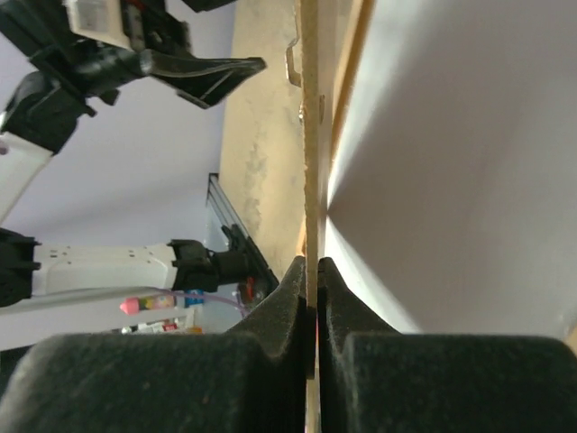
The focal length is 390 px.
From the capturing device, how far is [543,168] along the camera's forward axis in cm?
24.7

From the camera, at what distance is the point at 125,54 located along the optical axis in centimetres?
40.9

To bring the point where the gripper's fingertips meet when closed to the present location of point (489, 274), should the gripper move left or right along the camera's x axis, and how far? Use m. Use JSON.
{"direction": "right", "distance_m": 0.145}

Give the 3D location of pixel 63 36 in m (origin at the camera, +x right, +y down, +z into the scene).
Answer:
(-0.224, -0.180, 0.409)

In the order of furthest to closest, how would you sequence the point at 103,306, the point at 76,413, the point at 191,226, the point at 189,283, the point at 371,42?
the point at 103,306 → the point at 191,226 → the point at 189,283 → the point at 371,42 → the point at 76,413

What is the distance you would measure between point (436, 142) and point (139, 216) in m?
0.78

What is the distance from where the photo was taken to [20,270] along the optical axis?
1.795 feet

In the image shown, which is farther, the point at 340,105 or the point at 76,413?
the point at 340,105

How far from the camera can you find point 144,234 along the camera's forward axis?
0.97 meters

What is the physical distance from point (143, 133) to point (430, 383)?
885 mm

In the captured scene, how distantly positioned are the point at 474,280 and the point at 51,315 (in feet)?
3.62

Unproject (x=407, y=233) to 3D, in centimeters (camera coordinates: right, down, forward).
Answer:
(11.5, 1.6, 36.7)

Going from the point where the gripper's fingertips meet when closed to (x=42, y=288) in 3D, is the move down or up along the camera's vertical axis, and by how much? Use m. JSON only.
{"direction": "down", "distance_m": 0.084}

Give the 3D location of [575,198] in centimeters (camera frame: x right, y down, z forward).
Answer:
(17.9, -1.1, 23.0)

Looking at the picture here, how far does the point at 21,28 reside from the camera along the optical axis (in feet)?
1.31

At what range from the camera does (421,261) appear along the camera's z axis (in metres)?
0.35

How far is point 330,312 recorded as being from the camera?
8.9 centimetres

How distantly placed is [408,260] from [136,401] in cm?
36.3

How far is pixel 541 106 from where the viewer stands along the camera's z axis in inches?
9.66

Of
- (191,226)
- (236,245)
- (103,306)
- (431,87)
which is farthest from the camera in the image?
(103,306)

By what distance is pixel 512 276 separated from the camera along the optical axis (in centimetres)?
27.2

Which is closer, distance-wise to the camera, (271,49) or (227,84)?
(227,84)

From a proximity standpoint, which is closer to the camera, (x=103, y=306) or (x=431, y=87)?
(x=431, y=87)

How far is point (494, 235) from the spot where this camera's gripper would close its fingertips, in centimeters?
19.8

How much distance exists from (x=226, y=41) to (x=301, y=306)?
802 millimetres

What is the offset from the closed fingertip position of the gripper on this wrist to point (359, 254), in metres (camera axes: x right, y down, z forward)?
(0.072, 0.026, 0.293)

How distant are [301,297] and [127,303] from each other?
1025 millimetres
